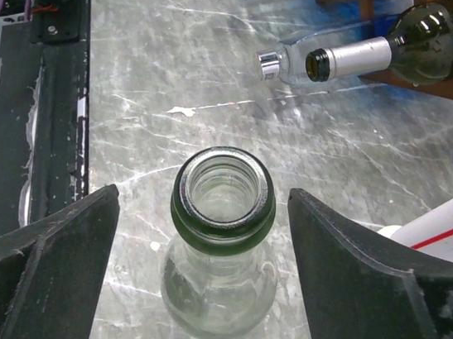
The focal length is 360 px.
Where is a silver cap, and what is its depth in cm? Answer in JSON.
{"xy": [266, 56], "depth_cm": 40.4}
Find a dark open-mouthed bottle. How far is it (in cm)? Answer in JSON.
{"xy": [444, 42], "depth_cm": 30.3}
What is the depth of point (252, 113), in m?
0.468
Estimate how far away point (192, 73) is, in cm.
50.0
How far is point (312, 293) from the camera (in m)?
0.113
